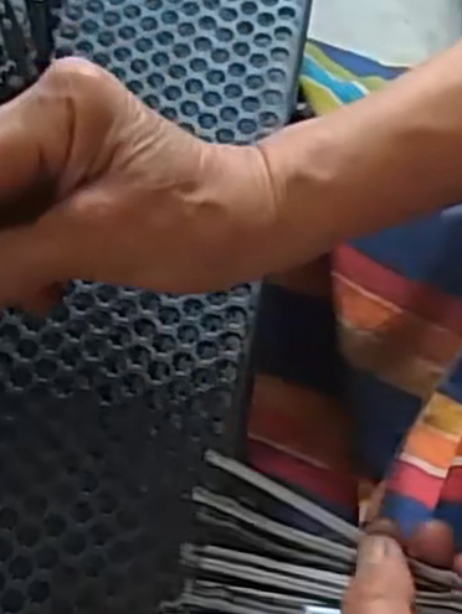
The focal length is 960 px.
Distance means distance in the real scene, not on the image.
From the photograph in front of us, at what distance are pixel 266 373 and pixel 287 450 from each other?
0.146 ft

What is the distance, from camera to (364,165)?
1.017 ft

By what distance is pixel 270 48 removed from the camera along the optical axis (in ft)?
1.448

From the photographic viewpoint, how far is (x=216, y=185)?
29.9 centimetres

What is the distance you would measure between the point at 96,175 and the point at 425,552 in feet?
0.555

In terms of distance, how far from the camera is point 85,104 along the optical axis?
0.287 metres

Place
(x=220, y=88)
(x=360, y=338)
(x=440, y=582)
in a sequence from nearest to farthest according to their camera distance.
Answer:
(x=440, y=582) → (x=220, y=88) → (x=360, y=338)

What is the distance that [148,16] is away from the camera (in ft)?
1.460

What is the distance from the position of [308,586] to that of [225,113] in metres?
0.209

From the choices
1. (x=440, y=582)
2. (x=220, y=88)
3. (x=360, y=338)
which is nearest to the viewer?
(x=440, y=582)

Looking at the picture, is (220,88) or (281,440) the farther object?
(281,440)

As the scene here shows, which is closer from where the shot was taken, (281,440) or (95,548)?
(95,548)

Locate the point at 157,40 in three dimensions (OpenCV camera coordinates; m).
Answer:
(-0.034, -0.123, 0.441)

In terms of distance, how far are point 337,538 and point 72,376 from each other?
119 mm

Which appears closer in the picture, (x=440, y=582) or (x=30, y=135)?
(x=30, y=135)

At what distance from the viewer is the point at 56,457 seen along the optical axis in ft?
1.188

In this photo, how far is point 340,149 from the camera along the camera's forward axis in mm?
312

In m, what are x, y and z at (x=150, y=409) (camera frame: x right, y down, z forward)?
(-0.031, 0.040, 0.371)

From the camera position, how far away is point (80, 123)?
0.287 metres

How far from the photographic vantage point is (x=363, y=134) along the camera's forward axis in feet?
1.025

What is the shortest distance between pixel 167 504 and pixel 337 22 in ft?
3.065

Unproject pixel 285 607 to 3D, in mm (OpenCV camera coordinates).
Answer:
(18, 101, 323)

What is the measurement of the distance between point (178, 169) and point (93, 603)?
6.31 inches
